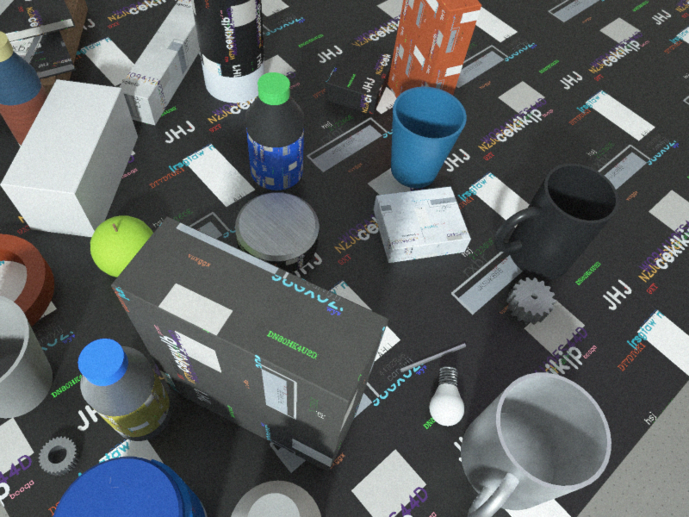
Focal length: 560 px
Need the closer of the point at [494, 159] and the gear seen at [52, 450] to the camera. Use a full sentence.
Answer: Comparing how far the point at [494, 159] and the gear seen at [52, 450] are from the camera, the nearer is the gear seen at [52, 450].
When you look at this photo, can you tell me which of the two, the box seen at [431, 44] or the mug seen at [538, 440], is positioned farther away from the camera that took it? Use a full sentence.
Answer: Seen from the camera, of the box seen at [431, 44] and the mug seen at [538, 440] the further one is the box.
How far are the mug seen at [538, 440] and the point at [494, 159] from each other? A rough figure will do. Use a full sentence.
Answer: As the crow flies, the mug seen at [538, 440] to the point at [494, 159] is 336 mm.
